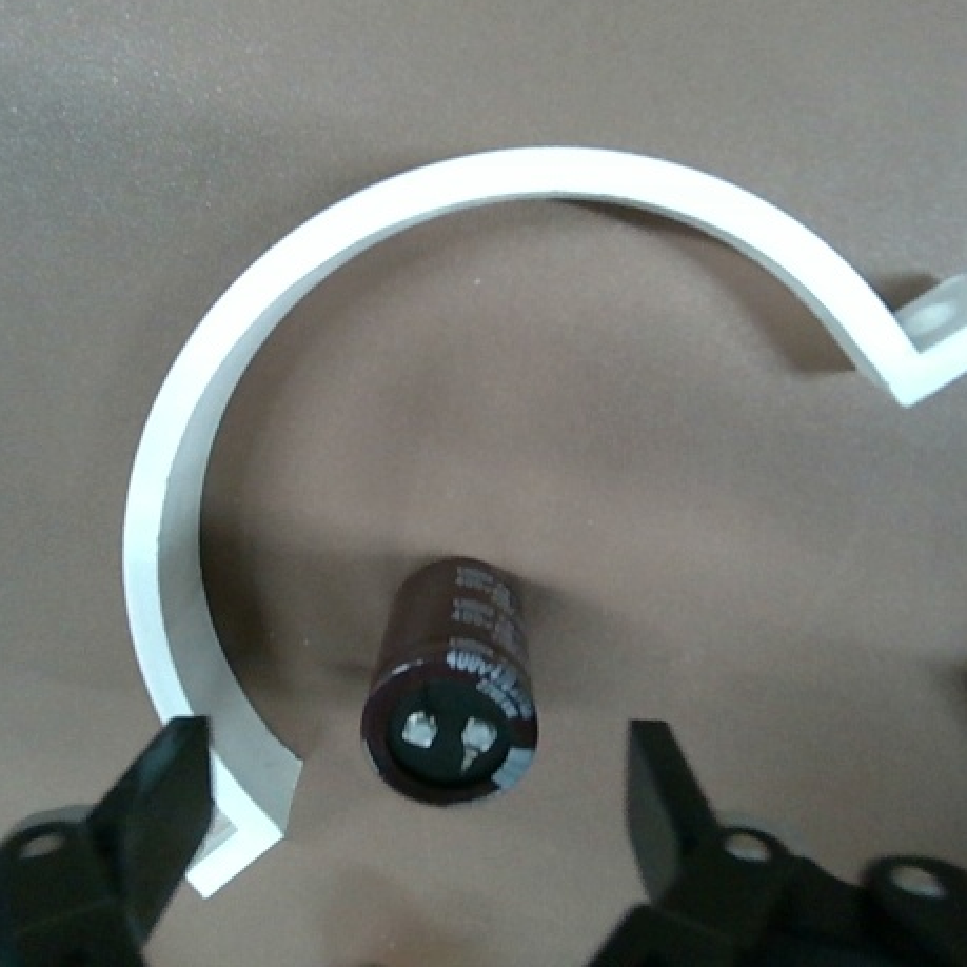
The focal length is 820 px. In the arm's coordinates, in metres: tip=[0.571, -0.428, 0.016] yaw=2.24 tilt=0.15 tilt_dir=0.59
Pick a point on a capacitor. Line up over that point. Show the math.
Capacitor: at (458, 685)
Where the gripper would land: (426, 712)
Error right in the picture: about 0.009 m
Error up in the picture: about 0.032 m
Picture right, in the arm's axes = (cos(yaw), sin(yaw)) = (cos(2.24), sin(2.24)) = (-0.620, 0.784)
Picture up, in the arm's axes = (-sin(yaw), cos(yaw)) = (-0.784, -0.620)
Move = error right * picture right + error up * picture up = 0.009 * (-0.620, 0.784) + 0.032 * (-0.784, -0.620) = (-0.031, -0.013) m
Target = tip + move = (0.571, -0.428) + (-0.031, -0.013) = (0.540, -0.441) m
Distance to move = sqrt((-0.031)^2 + (-0.013)^2) = 0.034 m
Already lined up (within 0.02 m)? 0.034 >= 0.02, so no
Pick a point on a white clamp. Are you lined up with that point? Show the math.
White clamp: at (424, 196)
Where the gripper would land: (426, 712)
Error right in the picture: about 0.005 m
Error up in the picture: about 0.112 m
Picture right, in the arm's axes = (cos(yaw), sin(yaw)) = (cos(2.24), sin(2.24)) = (-0.620, 0.784)
Picture up, in the arm's axes = (-sin(yaw), cos(yaw)) = (-0.784, -0.620)
Move = error right * picture right + error up * picture up = 0.005 * (-0.620, 0.784) + 0.112 * (-0.784, -0.620) = (-0.091, -0.066) m
Target = tip + move = (0.571, -0.428) + (-0.091, -0.066) = (0.480, -0.494) m
Distance to move = sqrt((-0.091)^2 + (-0.066)^2) = 0.112 m
Lined up (within 0.02 m)? 0.112 >= 0.02, so no
